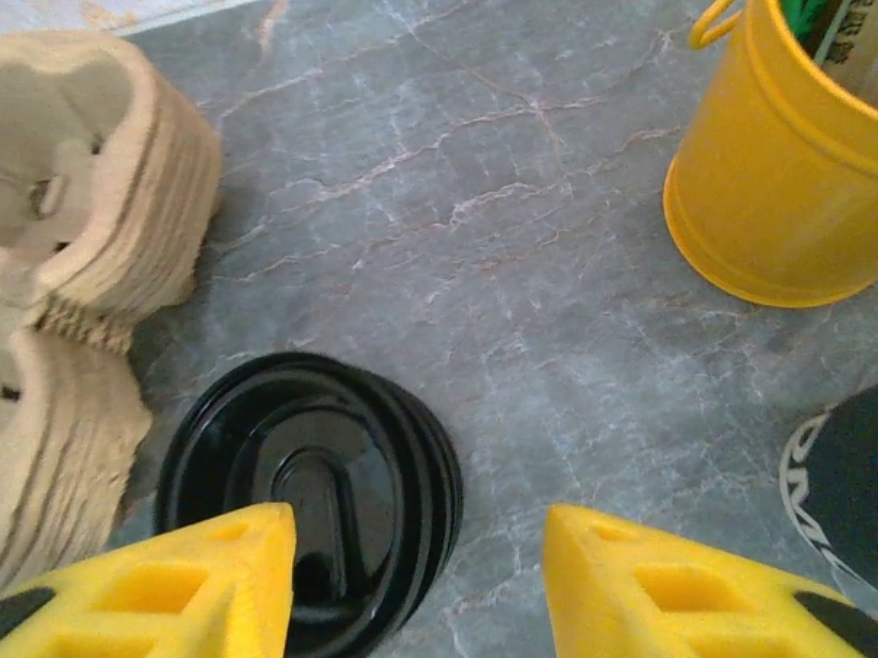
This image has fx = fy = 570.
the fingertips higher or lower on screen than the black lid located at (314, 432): lower
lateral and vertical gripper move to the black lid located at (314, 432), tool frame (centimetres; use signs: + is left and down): [3.4, 4.1]
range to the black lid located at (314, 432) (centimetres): 18.3
